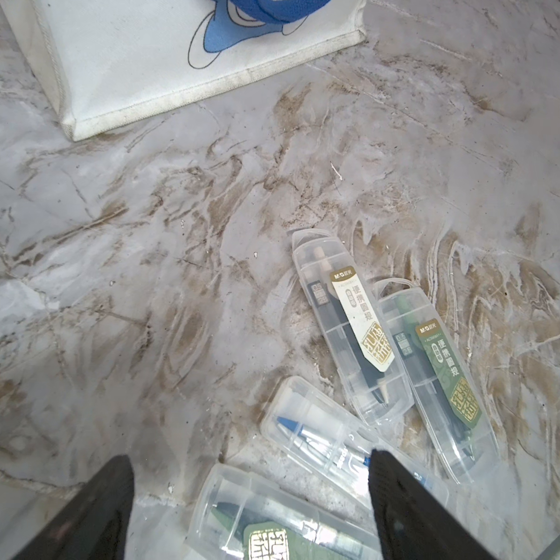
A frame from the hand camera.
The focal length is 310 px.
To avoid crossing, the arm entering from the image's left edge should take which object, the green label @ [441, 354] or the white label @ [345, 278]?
the white label
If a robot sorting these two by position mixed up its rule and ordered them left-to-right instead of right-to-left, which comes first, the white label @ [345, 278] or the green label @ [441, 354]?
the white label
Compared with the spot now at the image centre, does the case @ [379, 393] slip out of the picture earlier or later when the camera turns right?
later
